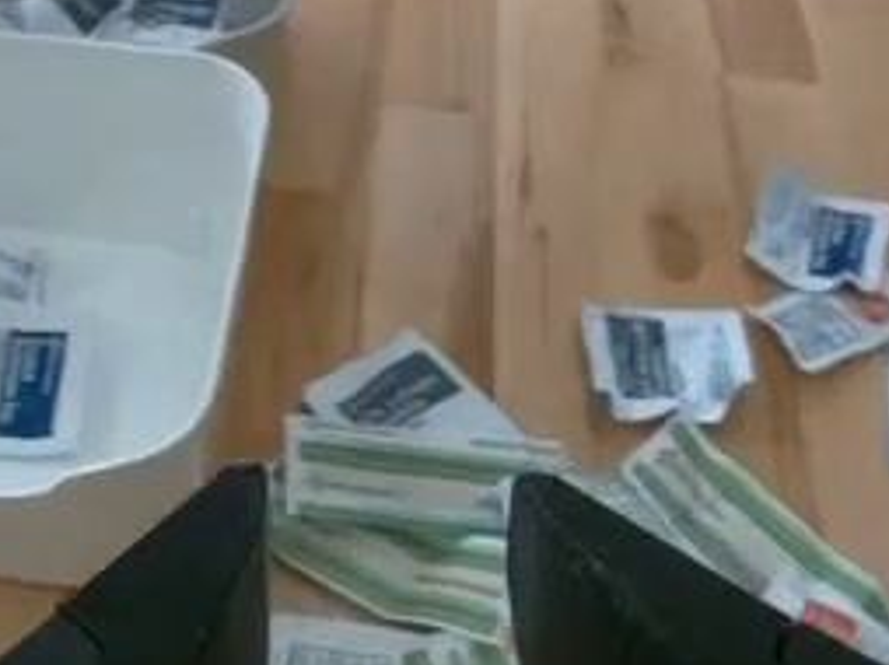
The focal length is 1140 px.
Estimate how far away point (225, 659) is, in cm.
7.3
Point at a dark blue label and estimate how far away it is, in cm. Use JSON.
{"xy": [26, 421], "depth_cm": 33.2}
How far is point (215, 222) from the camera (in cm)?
35.7
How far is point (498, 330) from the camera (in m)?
0.371
